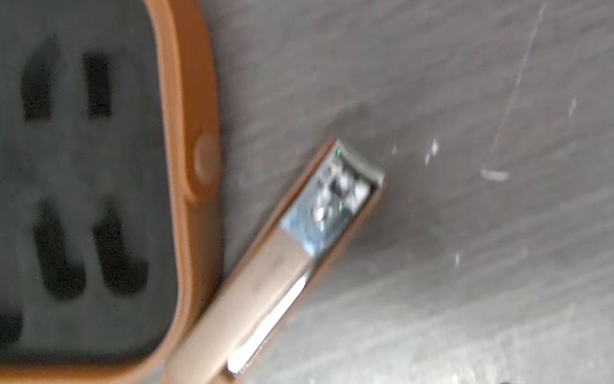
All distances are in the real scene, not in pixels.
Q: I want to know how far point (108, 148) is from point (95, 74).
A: 1.7 cm.
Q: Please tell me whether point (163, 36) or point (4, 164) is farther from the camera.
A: Point (4, 164).
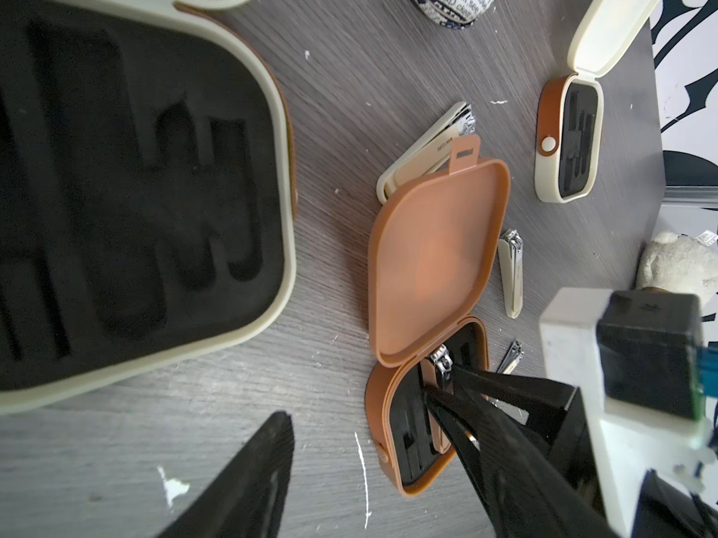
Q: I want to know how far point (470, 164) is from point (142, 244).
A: 14.4 cm.
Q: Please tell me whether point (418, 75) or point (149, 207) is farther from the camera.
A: Point (418, 75).
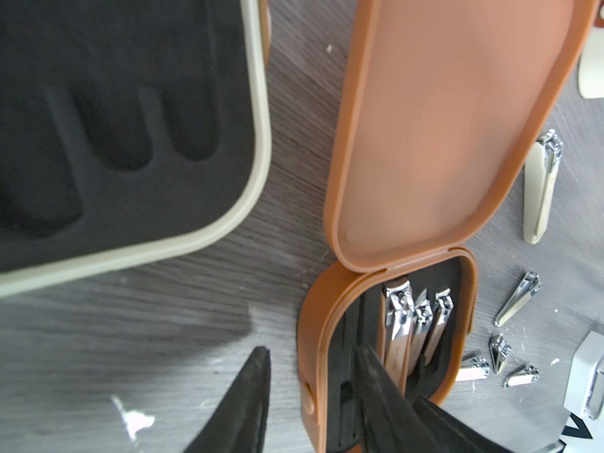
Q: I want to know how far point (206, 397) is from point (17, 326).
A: 6.4 cm.
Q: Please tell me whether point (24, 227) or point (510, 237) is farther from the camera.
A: Point (510, 237).
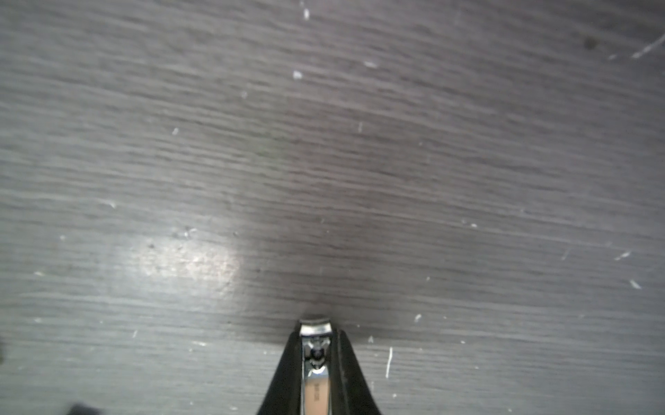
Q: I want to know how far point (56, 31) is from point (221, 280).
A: 7.8 cm.
